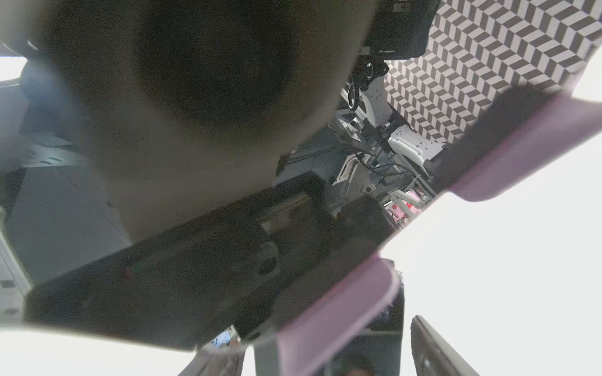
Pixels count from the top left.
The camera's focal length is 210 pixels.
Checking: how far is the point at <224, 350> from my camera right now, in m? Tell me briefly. The point at <224, 350> has a depth from the camera of 0.077 m.
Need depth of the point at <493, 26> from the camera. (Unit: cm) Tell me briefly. The point at <493, 26> has a depth from the camera of 47.5 cm.
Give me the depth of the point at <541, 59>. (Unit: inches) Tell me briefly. Measured from the camera, the point at <541, 59> is 17.3 in away.
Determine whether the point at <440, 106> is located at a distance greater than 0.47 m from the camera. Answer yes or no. Yes.
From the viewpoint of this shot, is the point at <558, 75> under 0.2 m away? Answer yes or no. No.
